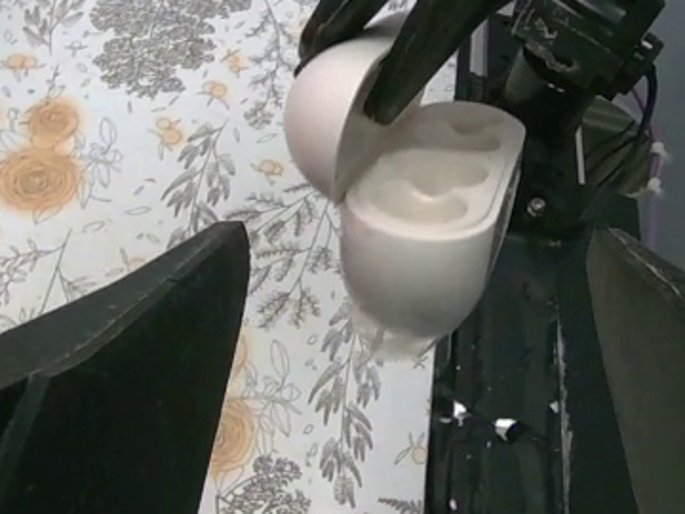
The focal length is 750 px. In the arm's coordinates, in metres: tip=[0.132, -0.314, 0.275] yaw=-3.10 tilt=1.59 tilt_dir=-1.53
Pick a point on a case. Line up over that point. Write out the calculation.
Case: pixel (427, 197)
Spot straight below the gripper: (417, 241)
Offset right in the image ~ -0.008 m
Offset up in the image ~ -0.013 m, ignoring height (the point only appears above the landing spot because of the viewpoint)
Image right, in the arm's axes = (cos(yaw), sin(yaw)) = (cos(-3.10), sin(-3.10)) = (-0.999, -0.042)
Image up, in the arm's axes = (-sin(yaw), cos(yaw)) = (0.042, -0.999)
Move = offset right * image right + offset up * image up = -0.008 * (-0.999, -0.042) + (-0.013) * (0.042, -0.999) = (0.007, 0.013) m
Goal = tip + move = (0.132, -0.314) + (0.007, 0.013) = (0.139, -0.301) m
Distance to move = sqrt(0.007**2 + 0.013**2) = 0.015 m
Lined up before the move (within 0.02 m)? 0.015 < 0.02, so yes
